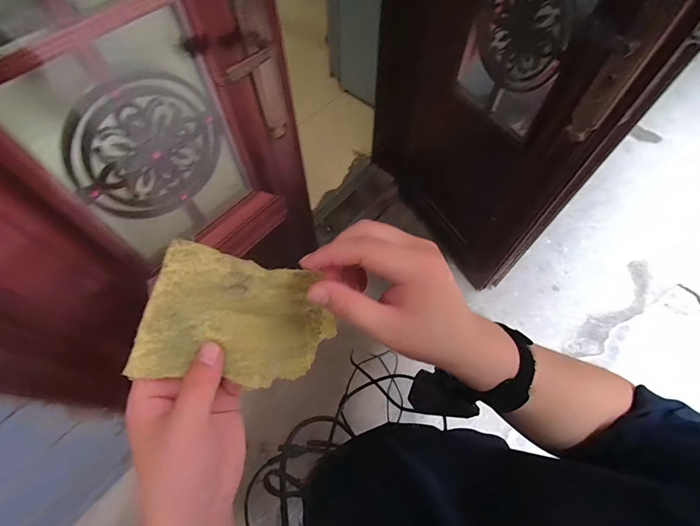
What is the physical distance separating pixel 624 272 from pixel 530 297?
555 mm

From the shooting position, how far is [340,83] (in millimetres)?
2564

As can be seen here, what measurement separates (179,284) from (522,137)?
3.755ft

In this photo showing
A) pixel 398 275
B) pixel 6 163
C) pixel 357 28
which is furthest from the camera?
pixel 357 28

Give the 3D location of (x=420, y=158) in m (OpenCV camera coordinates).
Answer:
(0.364, -0.541, 1.795)

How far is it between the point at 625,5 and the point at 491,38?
1.268ft

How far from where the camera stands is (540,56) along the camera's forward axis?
92.9 centimetres

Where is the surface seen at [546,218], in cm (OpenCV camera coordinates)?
(69.3, -15.8, 122.6)

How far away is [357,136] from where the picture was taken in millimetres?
2151

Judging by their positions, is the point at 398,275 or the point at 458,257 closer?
the point at 398,275

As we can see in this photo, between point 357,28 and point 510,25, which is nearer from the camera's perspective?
point 510,25

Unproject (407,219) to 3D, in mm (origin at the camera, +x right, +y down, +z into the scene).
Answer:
(334, -249, 2009)

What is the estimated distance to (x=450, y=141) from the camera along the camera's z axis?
1554 mm

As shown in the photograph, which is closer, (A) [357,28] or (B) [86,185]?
(B) [86,185]

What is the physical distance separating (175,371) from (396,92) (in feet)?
5.85

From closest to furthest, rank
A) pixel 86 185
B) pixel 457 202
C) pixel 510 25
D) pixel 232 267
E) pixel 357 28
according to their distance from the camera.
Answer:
1. pixel 232 267
2. pixel 86 185
3. pixel 510 25
4. pixel 457 202
5. pixel 357 28

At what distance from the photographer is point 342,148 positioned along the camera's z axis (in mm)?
2146

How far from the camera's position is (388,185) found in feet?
6.62

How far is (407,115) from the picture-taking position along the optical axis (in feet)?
5.68

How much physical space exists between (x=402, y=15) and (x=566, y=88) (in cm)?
87.1

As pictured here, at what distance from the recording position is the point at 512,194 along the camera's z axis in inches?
51.44

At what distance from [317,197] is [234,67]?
1.49 meters

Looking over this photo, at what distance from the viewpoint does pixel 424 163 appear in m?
1.79
